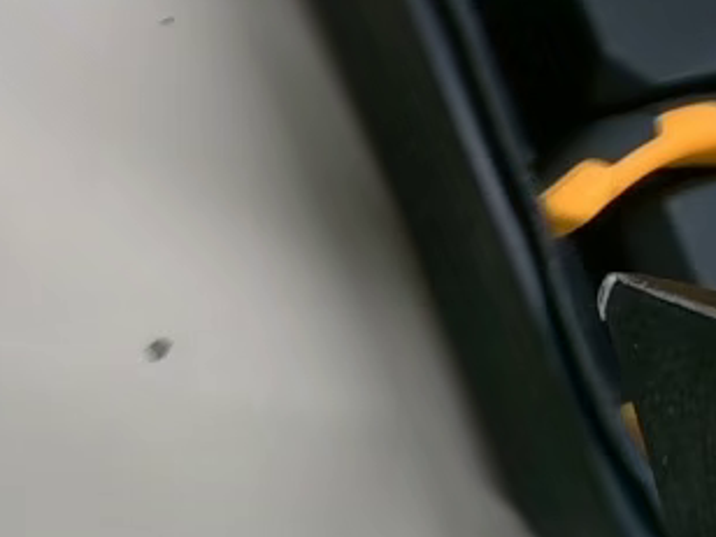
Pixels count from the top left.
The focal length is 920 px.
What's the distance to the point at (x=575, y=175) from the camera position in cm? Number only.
14.0

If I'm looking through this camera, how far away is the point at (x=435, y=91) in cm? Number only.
12.8

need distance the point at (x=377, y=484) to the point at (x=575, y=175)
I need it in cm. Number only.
5.5

